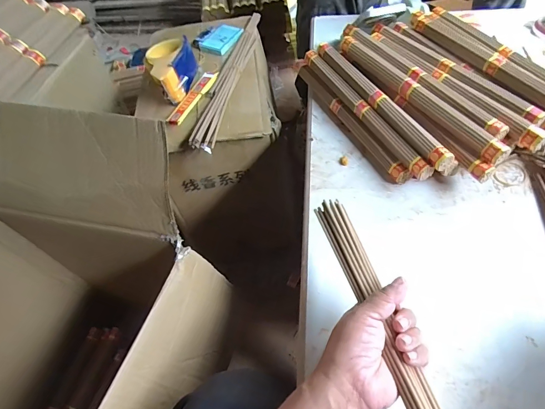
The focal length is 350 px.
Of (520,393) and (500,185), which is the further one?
(500,185)

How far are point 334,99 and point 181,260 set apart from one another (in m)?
0.340

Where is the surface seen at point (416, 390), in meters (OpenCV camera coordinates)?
(0.113, 0.145, 0.262)

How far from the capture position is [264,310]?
0.857m

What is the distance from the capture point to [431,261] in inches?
15.86

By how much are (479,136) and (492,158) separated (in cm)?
3.7

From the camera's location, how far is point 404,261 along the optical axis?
405 millimetres

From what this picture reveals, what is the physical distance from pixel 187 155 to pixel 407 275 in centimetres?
43.0

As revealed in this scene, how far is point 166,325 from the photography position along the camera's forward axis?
435 millimetres

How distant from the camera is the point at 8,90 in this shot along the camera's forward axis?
70.7 cm

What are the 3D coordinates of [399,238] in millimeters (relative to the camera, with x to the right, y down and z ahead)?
(160, 43, 423)

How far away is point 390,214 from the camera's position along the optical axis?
44.3 centimetres

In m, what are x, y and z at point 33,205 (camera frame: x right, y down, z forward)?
(-0.394, 0.001, 0.622)

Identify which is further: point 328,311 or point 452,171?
point 452,171

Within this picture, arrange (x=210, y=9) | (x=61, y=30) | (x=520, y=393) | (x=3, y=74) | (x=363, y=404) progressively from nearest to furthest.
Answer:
(x=363, y=404)
(x=520, y=393)
(x=3, y=74)
(x=61, y=30)
(x=210, y=9)

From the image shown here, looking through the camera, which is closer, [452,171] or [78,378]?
[452,171]

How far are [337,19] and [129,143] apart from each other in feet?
1.915

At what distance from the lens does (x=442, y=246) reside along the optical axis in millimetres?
413

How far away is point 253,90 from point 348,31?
0.692 feet

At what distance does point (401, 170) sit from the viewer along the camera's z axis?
1.496ft

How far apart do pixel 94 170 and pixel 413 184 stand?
43.3cm

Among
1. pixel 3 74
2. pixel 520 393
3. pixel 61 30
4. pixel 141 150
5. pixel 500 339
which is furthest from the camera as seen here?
pixel 61 30

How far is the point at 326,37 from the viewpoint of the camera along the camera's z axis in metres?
0.737
